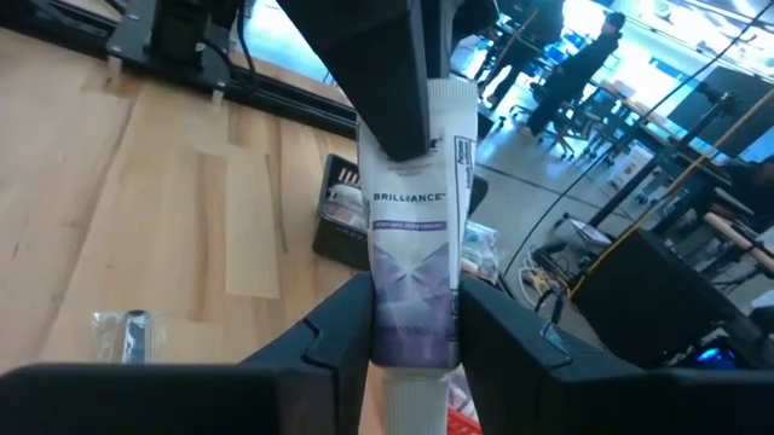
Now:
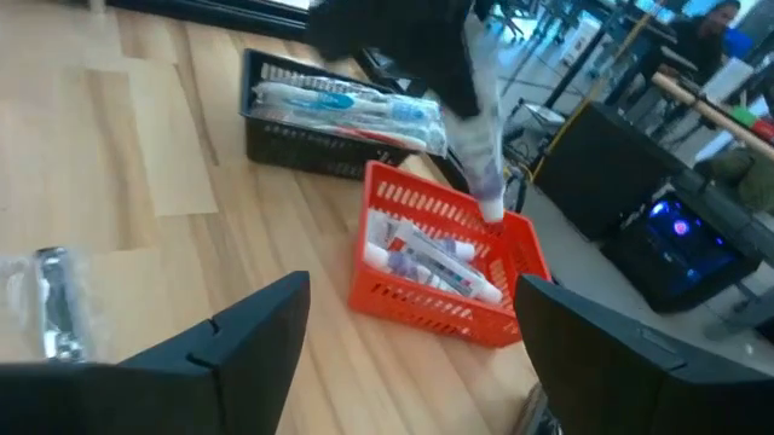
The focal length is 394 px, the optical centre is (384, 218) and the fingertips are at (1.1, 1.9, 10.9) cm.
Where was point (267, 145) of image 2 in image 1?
[333, 242]
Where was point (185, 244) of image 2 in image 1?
[246, 326]
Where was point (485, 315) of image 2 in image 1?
out of view
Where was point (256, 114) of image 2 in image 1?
[330, 214]
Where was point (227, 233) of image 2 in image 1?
[283, 320]
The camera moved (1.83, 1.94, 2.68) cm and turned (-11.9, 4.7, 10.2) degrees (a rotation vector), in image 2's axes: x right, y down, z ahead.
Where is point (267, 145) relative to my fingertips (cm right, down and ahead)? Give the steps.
In image 1: (333, 242)
Lens distortion: small
With the camera's turn undone = (333, 242) rotated by (11.9, -4.7, -10.2) degrees = (297, 172)
Shift in x = 297 − 267 = 30 px
Pixels from centre = 297 − 384 = -87 px
Depth = (focal length × move right − pixels from centre × move ahead) / shift = (394 × 1.83 − (-87) × 2.68) / 30 = (721.02 − (-233.16)) / 30 = 954.18 / 30 = 31.8 cm
Right of the camera = (x − centre x) × depth / focal length = (267 − 384) × 31.8 / 394 = -9.4 cm
Down from the camera = (y − centre y) × depth / focal length = (145 − 218) × 31.8 / 394 = -5.9 cm
Offset = (right, down, depth) − fingertips = (-9.4, -5.9, 31.8) − (1.1, 1.9, 10.9) = (-10.5, -7.8, 20.9) cm
Is that point where the fingertips would close? no
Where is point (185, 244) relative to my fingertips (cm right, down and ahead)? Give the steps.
In image 1: (246, 326)
Lens distortion: small
With the camera's turn undone = (246, 326) rotated by (11.9, -4.7, -10.2) degrees = (229, 269)
Shift in x = 229 − 185 = 44 px
Pixels from centre = 229 − 384 = -155 px
Depth = (focal length × move right − pixels from centre × move ahead) / shift = (394 × 1.83 − (-155) × 2.68) / 44 = (721.02 − (-415.4)) / 44 = 1136.42 / 44 = 25.8 cm
Right of the camera = (x − centre x) × depth / focal length = (185 − 384) × 25.8 / 394 = -13.0 cm
Down from the camera = (y − centre y) × depth / focal length = (244 − 218) × 25.8 / 394 = 1.7 cm
Offset = (right, down, depth) − fingertips = (-13.0, 1.7, 25.8) − (1.1, 1.9, 10.9) = (-14.1, -0.2, 14.9) cm
Is that point where the fingertips would close? no
